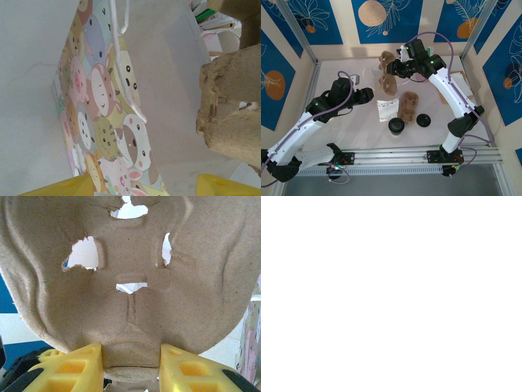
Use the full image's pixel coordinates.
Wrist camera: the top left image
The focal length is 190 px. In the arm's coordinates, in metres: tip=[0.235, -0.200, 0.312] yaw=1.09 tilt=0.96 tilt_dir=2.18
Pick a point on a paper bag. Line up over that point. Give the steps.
Paper bag: at (131, 95)
Where the gripper would land: (51, 185)
Error right in the picture ≈ 0.009 m
Error up in the picture ≈ 0.065 m
Picture right, in the arm's axes = (cos(yaw), sin(yaw)) = (cos(1.09), sin(1.09)) = (0.462, 0.887)
Picture up, in the arm's axes = (-sin(yaw), cos(yaw)) = (-0.887, 0.462)
Move = error right · picture right + error up · picture up = 0.009 · (0.462, 0.887) + 0.065 · (-0.887, 0.462) = (-0.053, 0.038) m
Goal = tip + move = (0.235, -0.200) + (-0.053, 0.038) = (0.182, -0.162) m
Length of the move = √((-0.053)² + 0.038²) = 0.065 m
Lined up already (within 0.02 m)? 0.065 ≥ 0.02, so no
